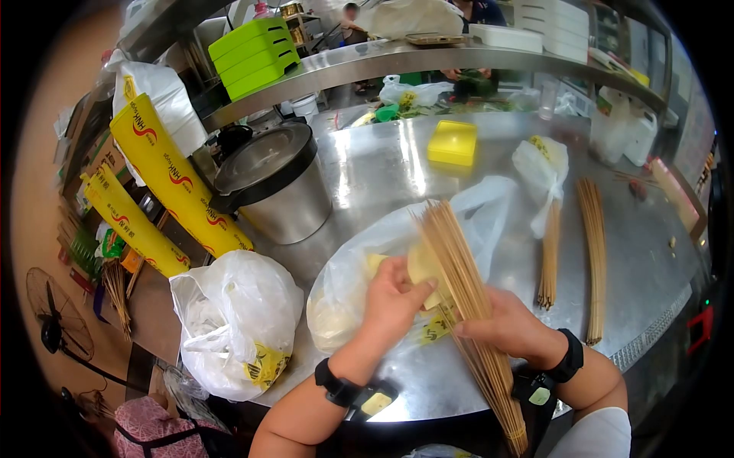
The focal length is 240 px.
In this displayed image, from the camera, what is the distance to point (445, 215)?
10.49 inches

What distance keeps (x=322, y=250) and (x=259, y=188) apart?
0.185m

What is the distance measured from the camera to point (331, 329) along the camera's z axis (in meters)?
0.310

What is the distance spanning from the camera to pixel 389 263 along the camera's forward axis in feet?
0.978

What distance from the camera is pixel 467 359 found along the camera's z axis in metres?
0.254

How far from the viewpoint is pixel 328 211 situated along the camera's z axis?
512 millimetres

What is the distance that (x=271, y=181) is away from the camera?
13.78 inches

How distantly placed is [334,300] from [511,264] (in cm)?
32.5

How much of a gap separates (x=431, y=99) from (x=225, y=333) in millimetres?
1242

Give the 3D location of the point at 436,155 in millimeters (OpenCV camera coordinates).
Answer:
(167, -163, 552)

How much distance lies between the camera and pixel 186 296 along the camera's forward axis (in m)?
0.292

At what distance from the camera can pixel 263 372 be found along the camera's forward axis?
0.251 meters

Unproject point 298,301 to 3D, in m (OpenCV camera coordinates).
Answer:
(-0.116, 0.131, 0.359)

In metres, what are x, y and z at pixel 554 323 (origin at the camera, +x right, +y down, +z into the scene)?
(0.296, 0.164, 0.263)

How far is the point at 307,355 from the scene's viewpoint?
0.322 m
